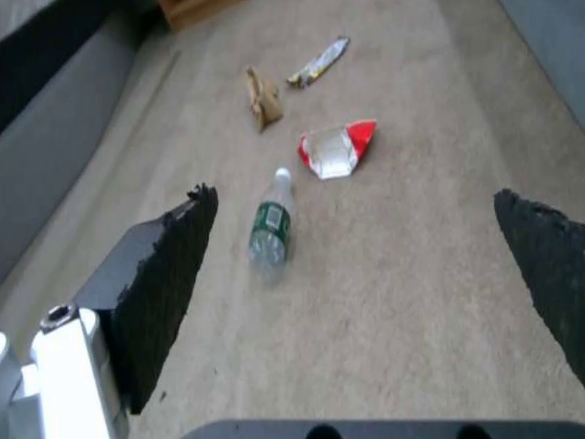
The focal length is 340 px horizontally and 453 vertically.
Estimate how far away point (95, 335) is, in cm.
6.1
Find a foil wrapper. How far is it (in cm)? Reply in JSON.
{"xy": [315, 68], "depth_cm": 88.9}
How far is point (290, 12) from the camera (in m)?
1.219
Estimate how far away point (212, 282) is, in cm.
60.5
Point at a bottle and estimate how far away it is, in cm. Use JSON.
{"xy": [269, 240], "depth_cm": 53.7}
